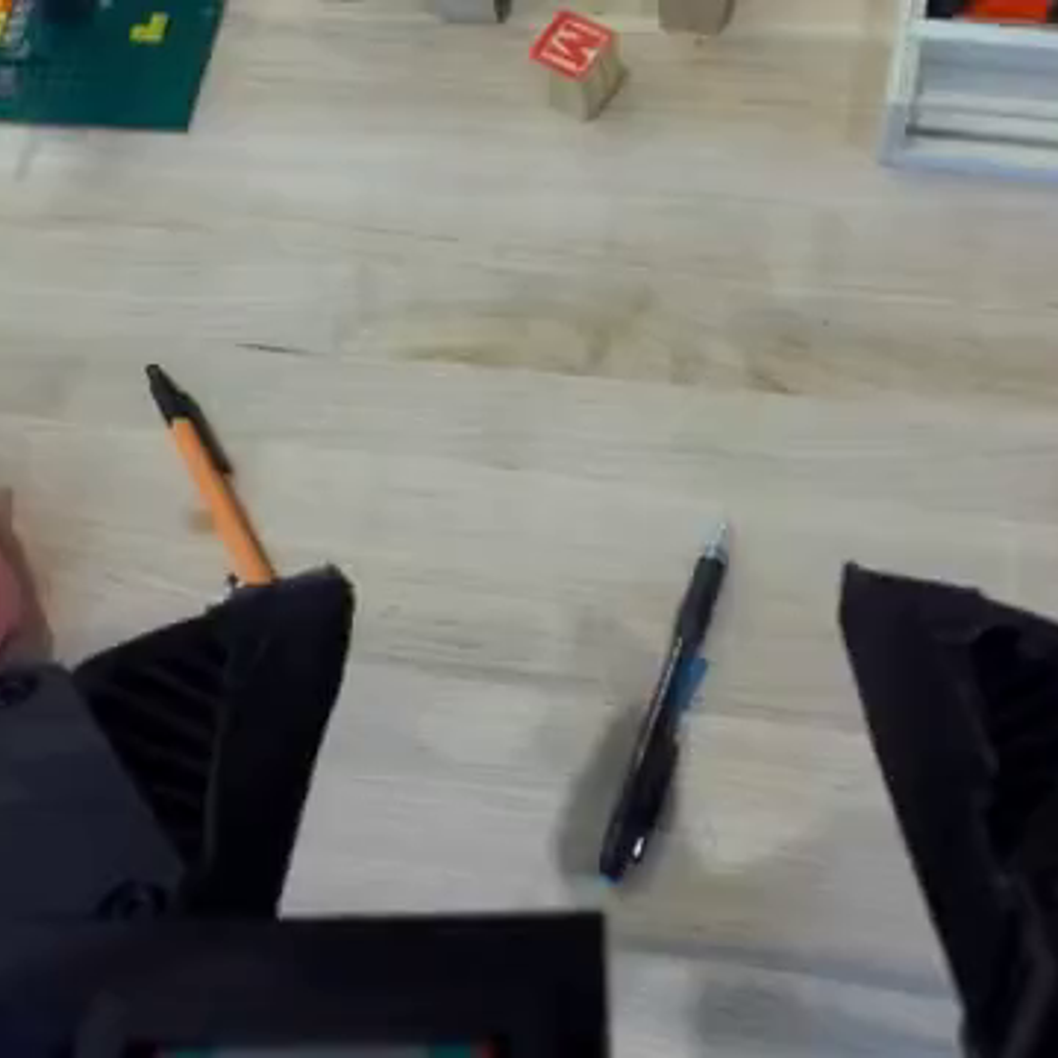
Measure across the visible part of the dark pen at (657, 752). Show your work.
Real size: about 13.8 cm
Endpoints: (614, 883), (728, 540)
Size in the image = sqrt((728 - 614)^2 + (883 - 540)^2) = 361 px
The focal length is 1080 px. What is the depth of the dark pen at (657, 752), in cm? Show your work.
Distance from the camera = focal length * real size / size in the image = 1080 * 13.8 / 361 = 41.3 cm
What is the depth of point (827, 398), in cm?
44.8
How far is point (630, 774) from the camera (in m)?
0.407
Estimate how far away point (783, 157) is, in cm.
48.5
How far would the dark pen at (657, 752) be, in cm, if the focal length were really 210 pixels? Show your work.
Distance from the camera = focal length * real size / size in the image = 210 * 13.8 / 361 = 8.0 cm
